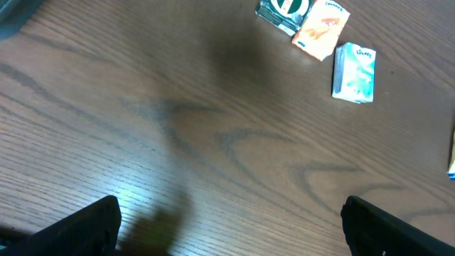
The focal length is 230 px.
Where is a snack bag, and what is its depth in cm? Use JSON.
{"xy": [316, 36], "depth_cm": 30.1}
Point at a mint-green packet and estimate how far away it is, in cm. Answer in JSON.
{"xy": [285, 13], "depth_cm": 29.0}
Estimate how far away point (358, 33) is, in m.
0.35
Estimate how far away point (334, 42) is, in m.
0.30
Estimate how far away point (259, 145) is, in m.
0.30
